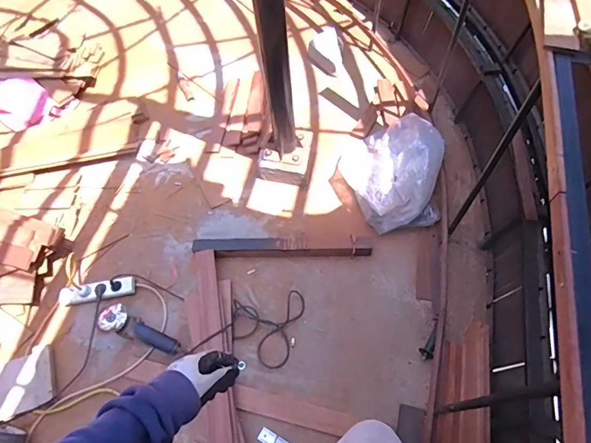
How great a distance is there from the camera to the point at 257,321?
1.34 m

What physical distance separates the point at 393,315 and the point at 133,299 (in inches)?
34.94

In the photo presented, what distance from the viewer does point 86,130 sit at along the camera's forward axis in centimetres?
171.2

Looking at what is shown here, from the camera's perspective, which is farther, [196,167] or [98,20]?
[98,20]

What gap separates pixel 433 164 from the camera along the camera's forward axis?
137.1 centimetres

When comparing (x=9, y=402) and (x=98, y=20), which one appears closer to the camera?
(x=9, y=402)

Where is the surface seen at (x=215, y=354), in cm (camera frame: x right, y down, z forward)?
(-11.6, 19.5, 59.4)

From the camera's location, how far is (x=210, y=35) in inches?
82.43

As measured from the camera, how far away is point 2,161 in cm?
166.0

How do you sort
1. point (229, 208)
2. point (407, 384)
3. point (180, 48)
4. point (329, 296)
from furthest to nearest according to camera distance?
point (180, 48) → point (229, 208) → point (329, 296) → point (407, 384)

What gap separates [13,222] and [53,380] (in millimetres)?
535

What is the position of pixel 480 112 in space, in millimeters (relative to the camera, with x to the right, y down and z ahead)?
(746, -439, 1568)

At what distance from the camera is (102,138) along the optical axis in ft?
5.59

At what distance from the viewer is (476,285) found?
1350 mm

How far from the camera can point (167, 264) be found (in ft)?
4.82

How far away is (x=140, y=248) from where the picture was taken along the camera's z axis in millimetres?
1518

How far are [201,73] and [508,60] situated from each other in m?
1.33

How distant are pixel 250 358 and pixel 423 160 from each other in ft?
2.91

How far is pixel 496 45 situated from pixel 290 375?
1414 mm

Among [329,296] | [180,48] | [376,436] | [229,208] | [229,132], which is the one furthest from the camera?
[180,48]

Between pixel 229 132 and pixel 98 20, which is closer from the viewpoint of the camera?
pixel 229 132

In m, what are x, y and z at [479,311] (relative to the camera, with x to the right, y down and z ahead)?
(0.617, 0.301, 1.310)

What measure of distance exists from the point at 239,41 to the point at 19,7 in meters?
1.29
